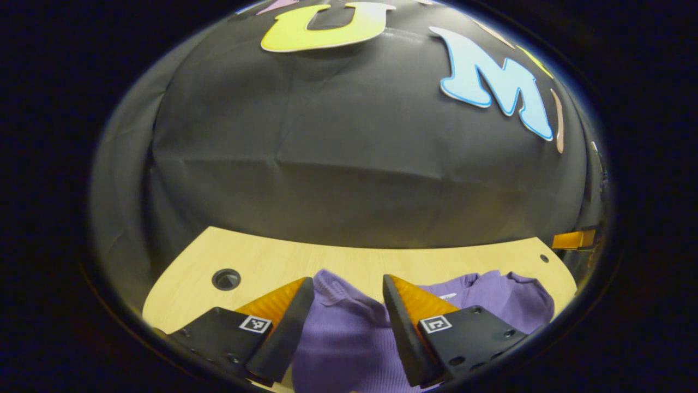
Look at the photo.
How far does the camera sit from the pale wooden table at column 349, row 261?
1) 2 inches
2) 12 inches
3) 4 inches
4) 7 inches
2
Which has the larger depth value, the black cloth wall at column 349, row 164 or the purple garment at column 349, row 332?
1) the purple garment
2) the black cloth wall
2
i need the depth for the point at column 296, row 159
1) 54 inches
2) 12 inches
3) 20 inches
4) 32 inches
2
